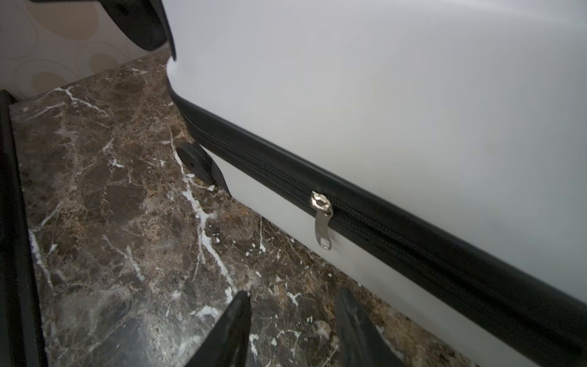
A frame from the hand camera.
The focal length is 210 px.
### For this photo, is the spot at pixel (x=402, y=29) or the spot at pixel (x=116, y=20) closer to the camera?
spot at pixel (x=402, y=29)

### Compute the depth of the spot at pixel (x=142, y=233) in camera coordinates. Report lengths in inches. Leave out the unit.
9.5

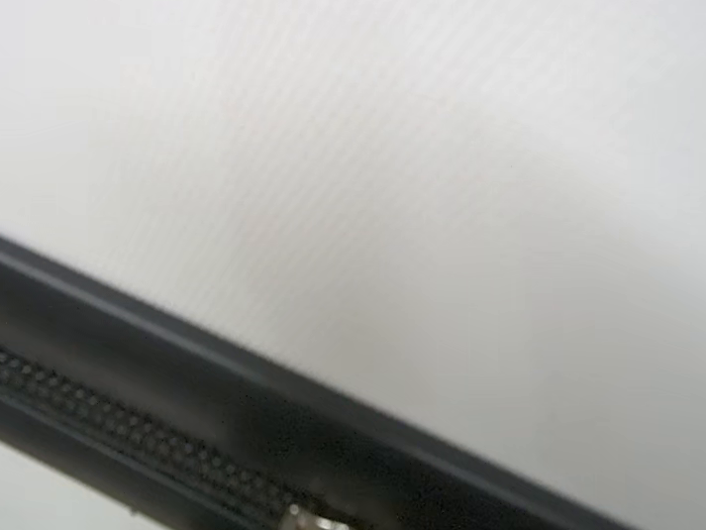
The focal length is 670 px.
### Compute the depth of the spot at pixel (x=180, y=40) in camera coordinates. Report lengths in inches. Leave out the unit.
2.2

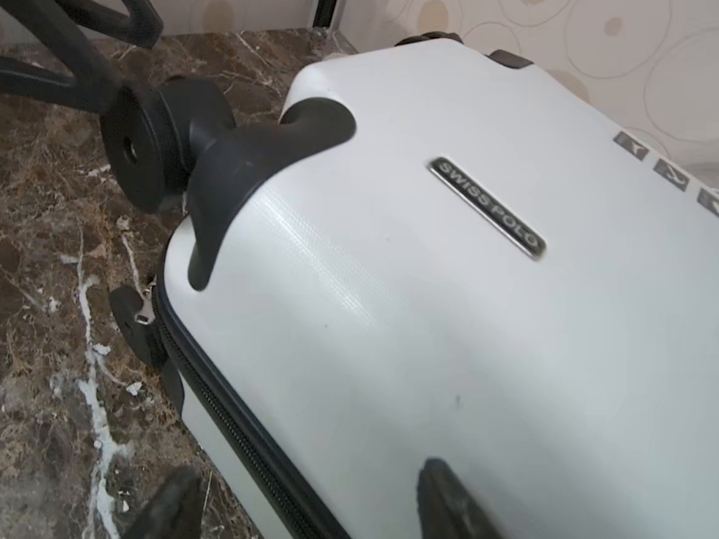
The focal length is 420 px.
### Compute the depth of the spot at pixel (x=19, y=164) in camera coordinates. Report lengths in inches. Leave out the unit.
13.9

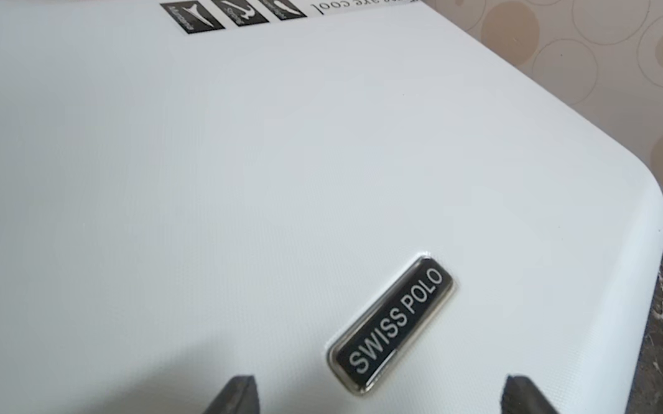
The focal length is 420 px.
### Compute the depth of the spot at pixel (x=239, y=334) in camera coordinates. Report lengths in inches. Leave out the unit.
4.9

